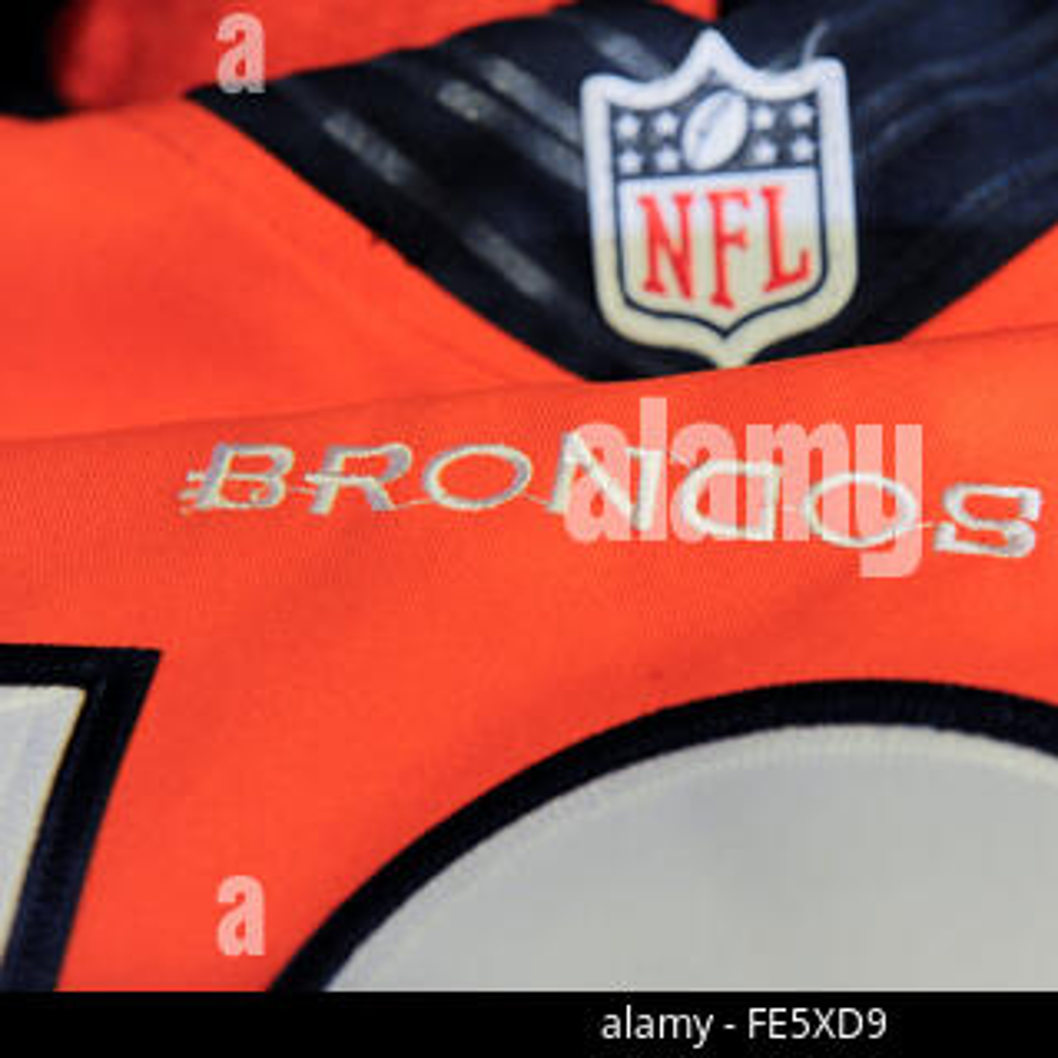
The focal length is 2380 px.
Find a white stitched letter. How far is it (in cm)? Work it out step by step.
Position in the image: (850, 482)
Opposite edges: (804, 512), (917, 509)
Size in pixels = √((917 − 804)² + (512 − 509)²) = 113 px
Physical size ≈ 1.3 cm
Distance from the camera = focal length × physical size ÷ size in pixels = 2380 × 1.3 ÷ 113 = 27.4 cm
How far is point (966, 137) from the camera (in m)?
0.300
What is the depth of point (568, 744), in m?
0.264
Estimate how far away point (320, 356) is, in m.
0.305
